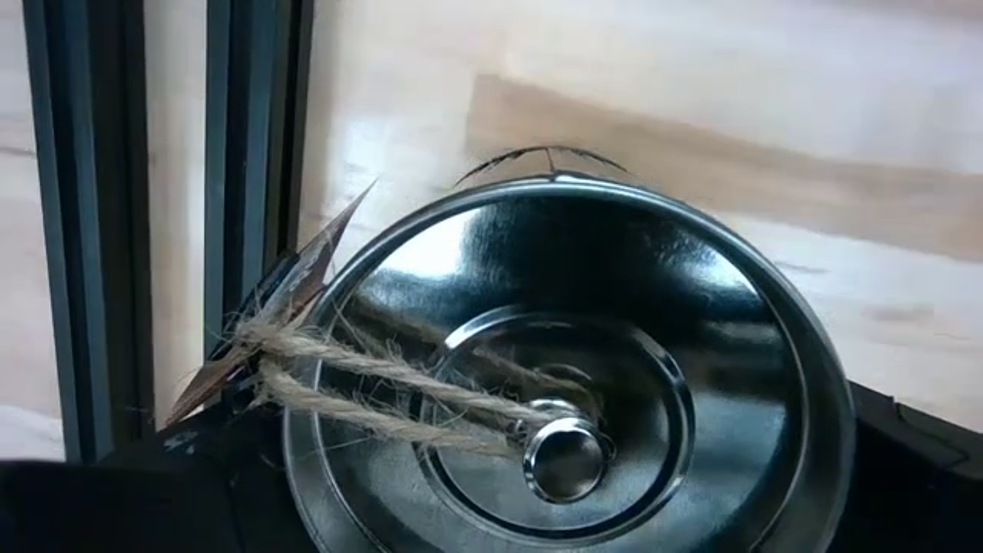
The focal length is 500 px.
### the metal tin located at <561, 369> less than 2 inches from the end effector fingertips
yes

